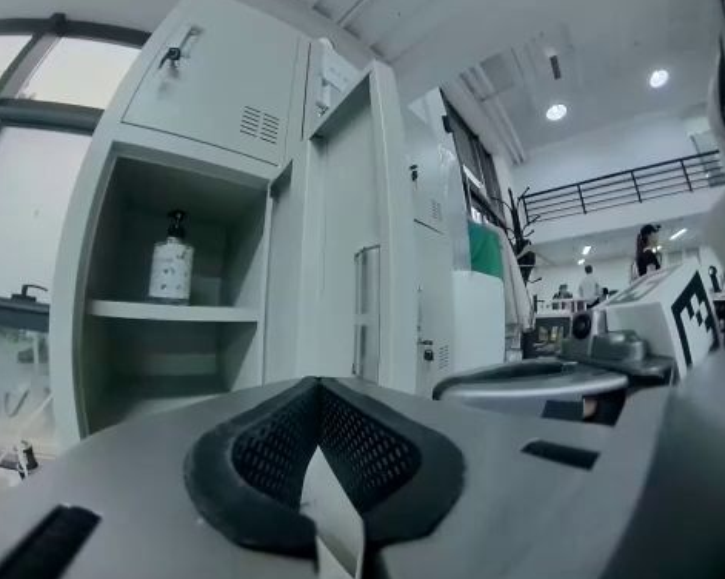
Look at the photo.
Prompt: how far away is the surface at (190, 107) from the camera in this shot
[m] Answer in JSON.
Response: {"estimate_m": 0.221}

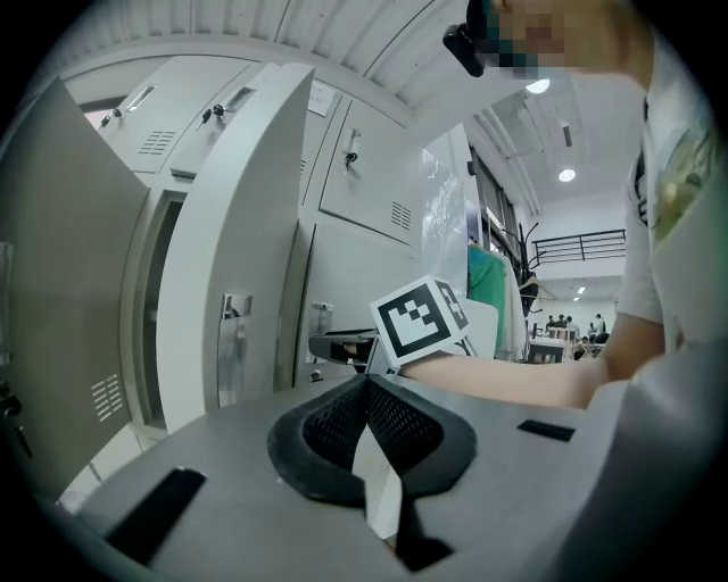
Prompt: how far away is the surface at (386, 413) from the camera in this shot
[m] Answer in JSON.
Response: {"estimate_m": 0.080}

